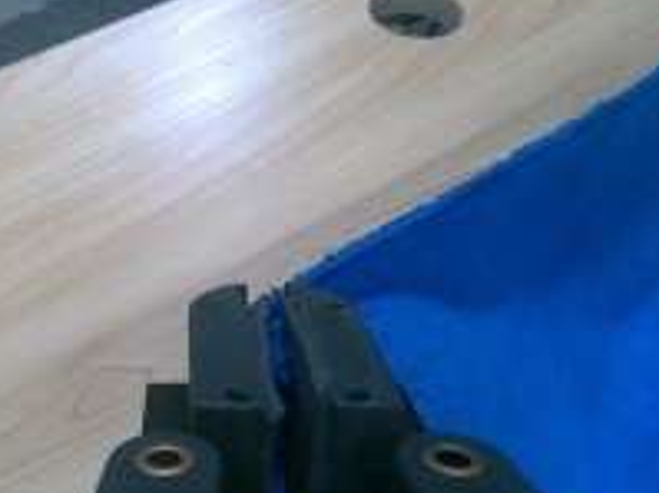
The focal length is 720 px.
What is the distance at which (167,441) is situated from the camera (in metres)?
0.07

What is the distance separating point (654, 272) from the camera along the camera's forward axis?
276 mm

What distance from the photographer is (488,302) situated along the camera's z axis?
0.774 feet

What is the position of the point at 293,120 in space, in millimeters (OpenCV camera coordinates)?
(-18, -57, 336)

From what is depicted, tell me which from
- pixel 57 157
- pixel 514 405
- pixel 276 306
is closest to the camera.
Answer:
pixel 276 306

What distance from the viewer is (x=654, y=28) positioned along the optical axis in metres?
0.41

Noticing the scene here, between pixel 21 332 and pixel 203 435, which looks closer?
pixel 203 435

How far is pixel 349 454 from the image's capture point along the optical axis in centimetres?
7.7

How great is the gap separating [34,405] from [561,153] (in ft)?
0.59

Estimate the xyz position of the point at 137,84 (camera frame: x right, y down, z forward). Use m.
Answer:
(-0.092, -0.078, 0.340)

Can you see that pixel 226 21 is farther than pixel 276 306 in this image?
Yes

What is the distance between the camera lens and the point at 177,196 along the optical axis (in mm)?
296

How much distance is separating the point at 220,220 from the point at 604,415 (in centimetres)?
15.3

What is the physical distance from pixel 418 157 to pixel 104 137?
13.9 centimetres

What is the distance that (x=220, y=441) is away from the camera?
0.08 metres

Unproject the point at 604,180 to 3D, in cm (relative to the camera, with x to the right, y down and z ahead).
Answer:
(7.9, -1.9, 23.4)

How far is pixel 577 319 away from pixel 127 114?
0.21 m

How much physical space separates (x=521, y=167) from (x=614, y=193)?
0.161ft

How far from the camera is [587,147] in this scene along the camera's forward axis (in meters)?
0.22

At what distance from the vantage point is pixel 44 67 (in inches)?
13.43

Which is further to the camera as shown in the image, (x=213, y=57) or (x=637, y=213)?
(x=213, y=57)

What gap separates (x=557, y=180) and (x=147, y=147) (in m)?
0.17

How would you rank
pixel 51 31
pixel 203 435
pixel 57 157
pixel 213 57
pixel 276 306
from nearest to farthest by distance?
1. pixel 203 435
2. pixel 276 306
3. pixel 57 157
4. pixel 213 57
5. pixel 51 31
